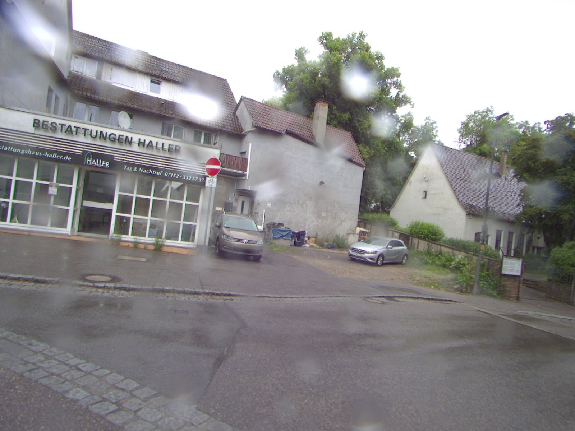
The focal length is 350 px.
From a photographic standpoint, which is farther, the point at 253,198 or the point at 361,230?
the point at 361,230

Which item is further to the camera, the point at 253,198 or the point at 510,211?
the point at 510,211

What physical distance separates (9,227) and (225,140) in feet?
48.5

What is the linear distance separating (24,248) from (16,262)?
1986 millimetres

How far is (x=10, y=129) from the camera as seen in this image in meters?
11.2

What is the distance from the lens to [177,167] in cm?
1304

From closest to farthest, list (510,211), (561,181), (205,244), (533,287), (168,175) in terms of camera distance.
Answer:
1. (168,175)
2. (205,244)
3. (533,287)
4. (561,181)
5. (510,211)

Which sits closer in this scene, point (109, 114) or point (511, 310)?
point (511, 310)

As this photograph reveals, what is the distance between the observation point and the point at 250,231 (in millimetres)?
13861

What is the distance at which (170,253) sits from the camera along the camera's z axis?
39.2ft

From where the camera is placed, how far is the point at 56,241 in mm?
10756

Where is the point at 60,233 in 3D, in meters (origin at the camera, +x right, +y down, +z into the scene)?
(-7.05, 0.56, 11.15)

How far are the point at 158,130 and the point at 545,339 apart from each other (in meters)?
21.2

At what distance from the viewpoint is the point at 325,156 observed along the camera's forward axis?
2585 centimetres

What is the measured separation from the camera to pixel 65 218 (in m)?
11.5

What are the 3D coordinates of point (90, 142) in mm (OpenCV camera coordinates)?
(-6452, -2293, 11790)

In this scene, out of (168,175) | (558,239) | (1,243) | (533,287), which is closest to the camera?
(1,243)

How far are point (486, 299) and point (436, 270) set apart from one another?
3.46 metres

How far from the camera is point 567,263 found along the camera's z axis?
61.8 feet

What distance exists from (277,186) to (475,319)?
55.0 ft

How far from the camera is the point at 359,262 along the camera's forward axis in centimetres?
1878

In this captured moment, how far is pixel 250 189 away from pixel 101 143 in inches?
485

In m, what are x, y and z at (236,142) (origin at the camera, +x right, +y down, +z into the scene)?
(-3.48, -4.74, 24.30)
